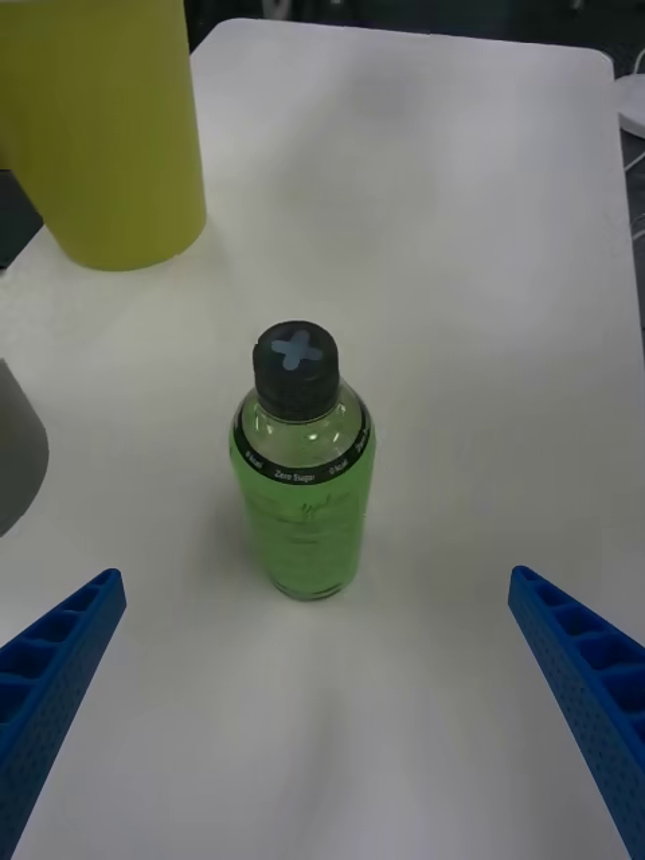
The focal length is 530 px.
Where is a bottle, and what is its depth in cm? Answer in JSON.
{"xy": [303, 458], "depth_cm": 20.3}
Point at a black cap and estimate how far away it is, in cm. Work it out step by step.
Location: (296, 368)
Opposite edges: (293, 321), (298, 419)
Apparent span = √((298 - 293)² + (419 - 321)²) = 98 px
Actual span ≈ 3.5 cm
Depth = focal length × actual span / apparent span = 530 × 3.5 / 98 = 18.9 cm
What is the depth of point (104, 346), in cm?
46.4
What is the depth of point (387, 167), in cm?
61.0
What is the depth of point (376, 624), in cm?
32.6
